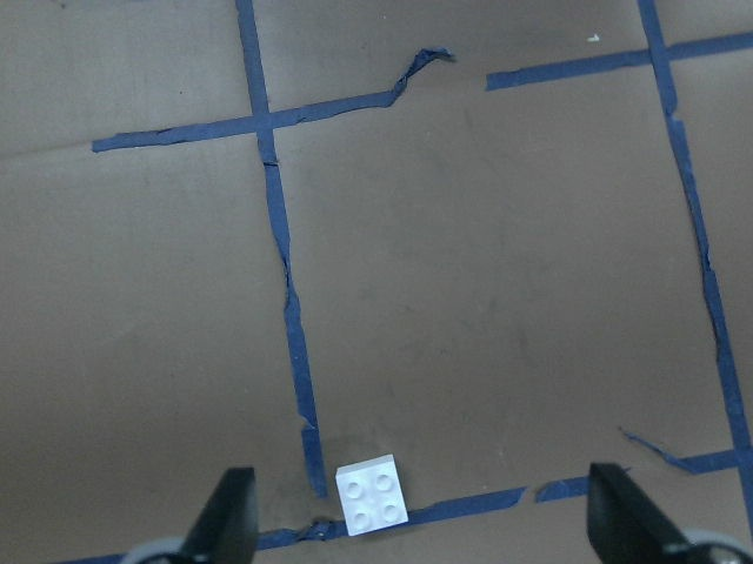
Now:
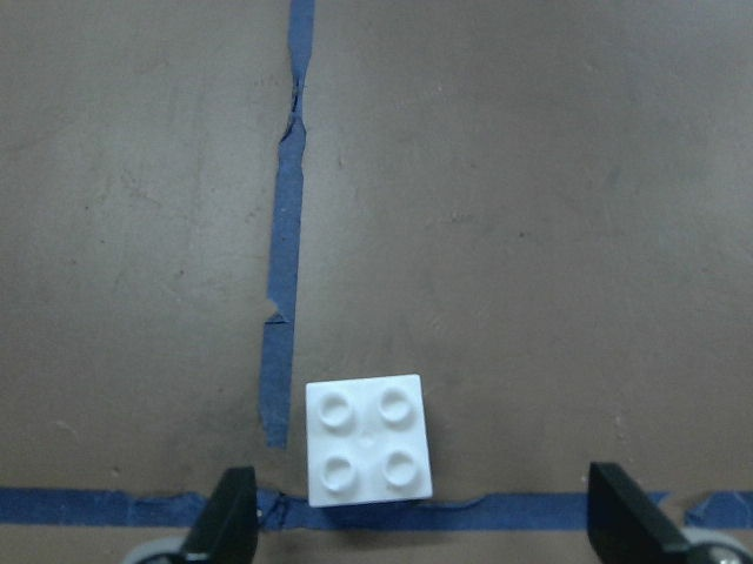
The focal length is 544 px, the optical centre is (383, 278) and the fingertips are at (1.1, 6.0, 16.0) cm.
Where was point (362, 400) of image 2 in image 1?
[366, 480]
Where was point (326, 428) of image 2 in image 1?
[351, 498]
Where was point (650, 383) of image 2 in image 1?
[517, 430]
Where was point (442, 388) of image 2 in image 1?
[406, 451]
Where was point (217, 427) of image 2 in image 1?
[287, 493]
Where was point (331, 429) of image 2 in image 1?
[353, 499]
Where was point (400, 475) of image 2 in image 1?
[391, 515]
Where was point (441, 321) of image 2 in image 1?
[401, 413]
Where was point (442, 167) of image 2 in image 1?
[390, 312]
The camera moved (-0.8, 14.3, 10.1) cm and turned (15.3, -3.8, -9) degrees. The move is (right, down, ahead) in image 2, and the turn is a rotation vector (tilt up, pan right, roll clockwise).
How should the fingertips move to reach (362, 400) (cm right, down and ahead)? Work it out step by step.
Same point in image 1: (366, 480)
Lens distortion: small
Corrected for the turn = (366, 480) rotated by (-15.3, 3.8, 9) degrees = (354, 664)
Parallax in y = 664 - 400 = 264 px
Pixels from centre = 664 - 278 = 386 px
Depth = (focal length * move down - pixels from centre * move ahead) / parallax = (544 * 14.3 - 386 * 10.1) / 264 = (7779.2 - 3898.6) / 264 = 3880.6 / 264 = 14.7 cm
Right of the camera = (x - centre x) * depth / focal length = (362 - 383) * 14.7 / 544 = -0.6 cm
Down from the camera = (y - centre y) * depth / focal length = (400 - 278) * 14.7 / 544 = 3.3 cm
From the fingertips = (right, down, depth) - fingertips = (-0.6, 3.3, 14.7) - (1.1, 6.0, 16.0) = (-1.7, -2.7, -1.3) cm
Between the fingers? no
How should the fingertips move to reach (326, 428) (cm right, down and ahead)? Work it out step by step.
Same point in image 1: (351, 498)
Lens distortion: small
Corrected for the turn = (351, 498) rotated by (-15.3, 3.8, 9) degrees = (333, 684)
Parallax in y = 684 - 428 = 256 px
Pixels from centre = 684 - 278 = 406 px
Depth = (focal length * move down - pixels from centre * move ahead) / parallax = (544 * 14.3 - 406 * 10.1) / 256 = (7779.2 - 4100.6) / 256 = 3678.6 / 256 = 14.4 cm
Right of the camera = (x - centre x) * depth / focal length = (326 - 383) * 14.4 / 544 = -1.5 cm
Down from the camera = (y - centre y) * depth / focal length = (428 - 278) * 14.4 / 544 = 4.0 cm
From the fingertips = (right, down, depth) - fingertips = (-1.5, 4.0, 14.4) - (1.1, 6.0, 16.0) = (-2.6, -2.0, -1.6) cm
Between the fingers? no
